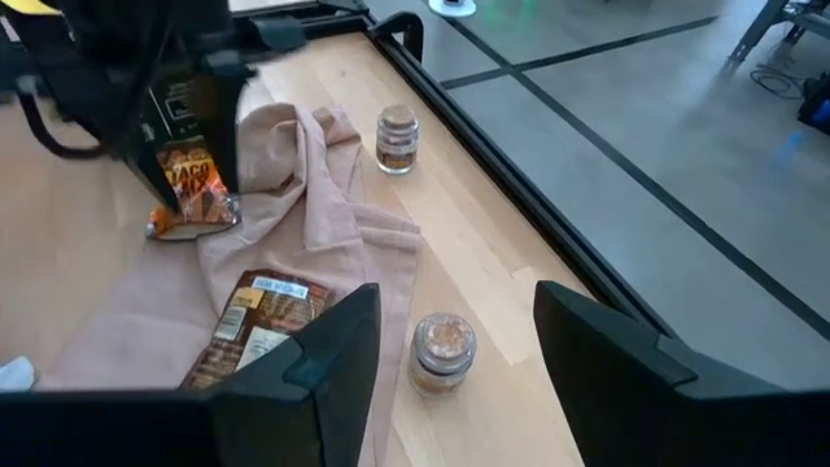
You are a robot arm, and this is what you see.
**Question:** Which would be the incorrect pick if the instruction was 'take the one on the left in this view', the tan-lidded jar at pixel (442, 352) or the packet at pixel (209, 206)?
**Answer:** the tan-lidded jar

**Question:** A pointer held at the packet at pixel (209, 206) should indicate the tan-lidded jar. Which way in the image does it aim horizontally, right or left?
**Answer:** right

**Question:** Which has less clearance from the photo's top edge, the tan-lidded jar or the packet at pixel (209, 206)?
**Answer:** the packet

